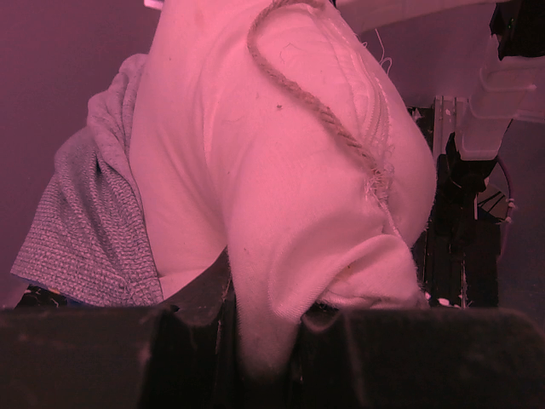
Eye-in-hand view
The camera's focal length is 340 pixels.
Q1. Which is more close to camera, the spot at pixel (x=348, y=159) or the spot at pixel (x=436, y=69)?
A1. spot at pixel (x=348, y=159)

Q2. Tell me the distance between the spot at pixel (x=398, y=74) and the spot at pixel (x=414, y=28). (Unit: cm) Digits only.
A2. 11.1

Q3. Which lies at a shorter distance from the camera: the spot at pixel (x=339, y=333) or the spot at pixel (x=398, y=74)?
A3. spot at pixel (x=339, y=333)

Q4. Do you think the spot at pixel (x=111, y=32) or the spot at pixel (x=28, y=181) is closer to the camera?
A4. spot at pixel (x=28, y=181)

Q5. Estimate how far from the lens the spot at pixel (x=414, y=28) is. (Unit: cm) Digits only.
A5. 70.5

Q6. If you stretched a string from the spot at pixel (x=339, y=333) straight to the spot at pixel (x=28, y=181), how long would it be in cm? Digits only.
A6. 75.5

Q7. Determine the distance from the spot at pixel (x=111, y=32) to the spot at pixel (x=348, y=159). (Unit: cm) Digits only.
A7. 86.8

